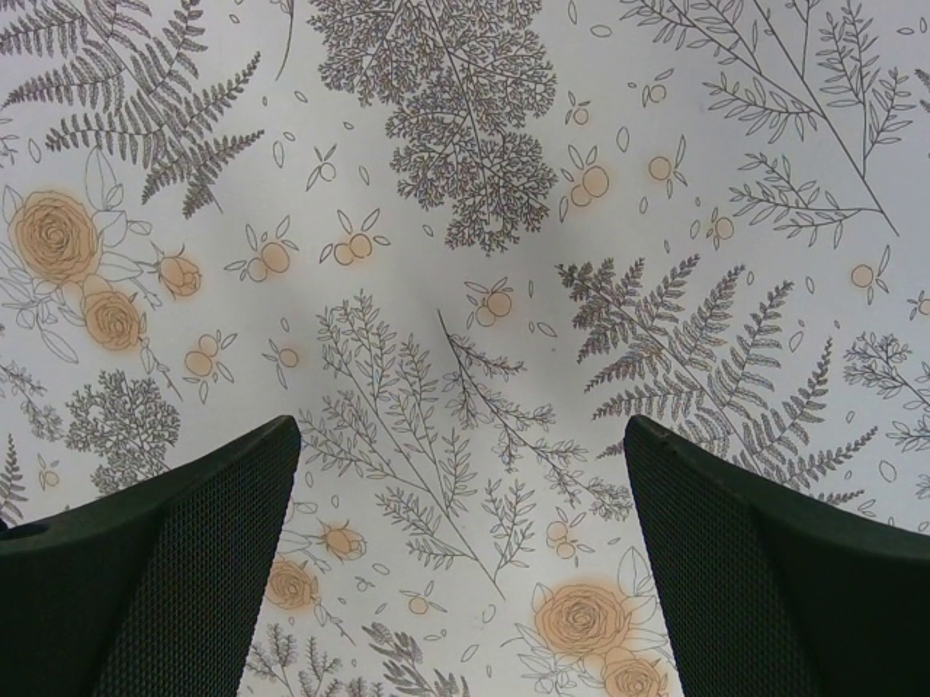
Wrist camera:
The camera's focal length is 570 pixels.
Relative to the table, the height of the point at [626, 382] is 0.0cm.
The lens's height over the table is 23.0cm.
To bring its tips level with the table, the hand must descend 9.1cm.
